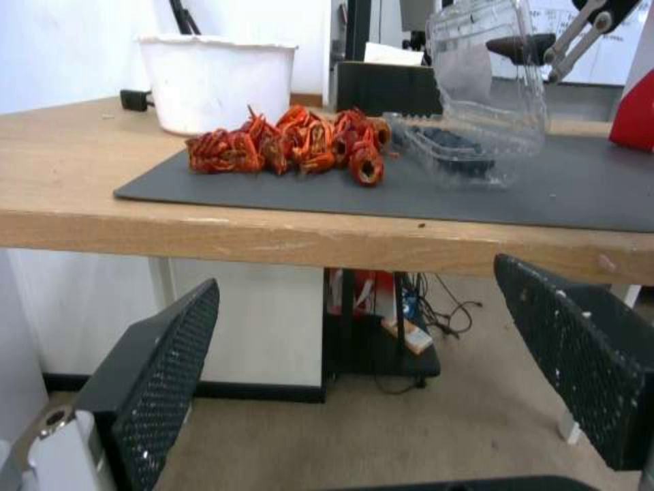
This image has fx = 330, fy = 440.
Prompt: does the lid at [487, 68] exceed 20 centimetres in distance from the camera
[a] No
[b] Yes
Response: [b]

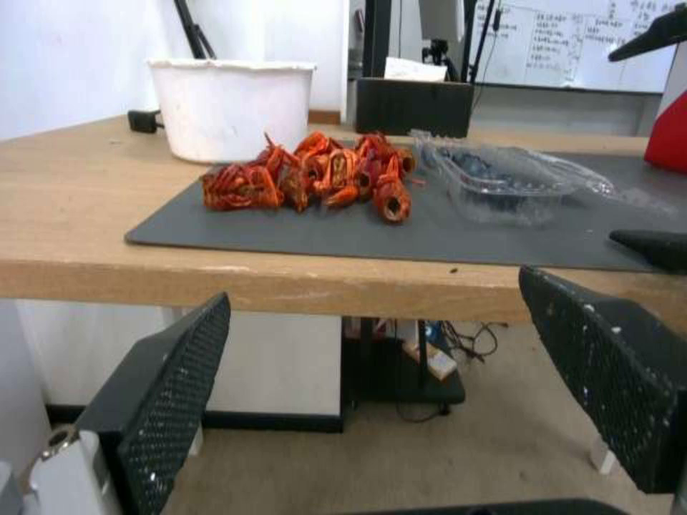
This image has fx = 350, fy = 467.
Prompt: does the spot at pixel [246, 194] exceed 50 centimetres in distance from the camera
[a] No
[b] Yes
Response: [a]

